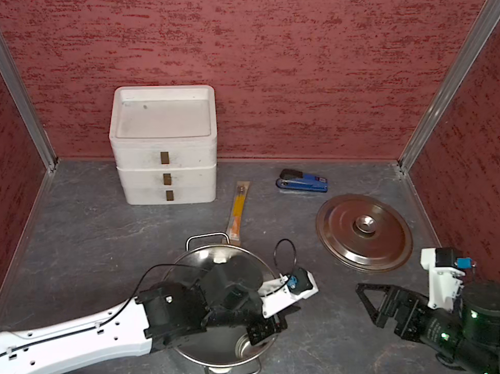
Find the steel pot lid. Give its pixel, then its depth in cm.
(365, 233), 103.8 cm
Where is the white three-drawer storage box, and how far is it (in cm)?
(163, 139), 93.1 cm
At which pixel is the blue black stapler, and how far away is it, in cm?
(291, 179), 118.6 cm
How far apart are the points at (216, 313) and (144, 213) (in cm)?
61.6
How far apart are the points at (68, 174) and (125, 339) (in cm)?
85.7
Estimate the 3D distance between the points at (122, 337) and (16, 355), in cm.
11.7
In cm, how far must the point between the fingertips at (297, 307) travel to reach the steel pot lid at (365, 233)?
48.2
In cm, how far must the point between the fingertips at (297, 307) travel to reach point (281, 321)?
9.5
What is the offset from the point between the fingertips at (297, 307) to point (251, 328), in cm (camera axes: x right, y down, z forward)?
-8.8, 1.9, -5.2
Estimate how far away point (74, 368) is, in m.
0.455
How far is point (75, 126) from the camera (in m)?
1.167
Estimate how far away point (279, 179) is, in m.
1.153
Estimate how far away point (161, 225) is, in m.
1.069
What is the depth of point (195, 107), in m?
1.035
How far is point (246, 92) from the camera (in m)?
1.058
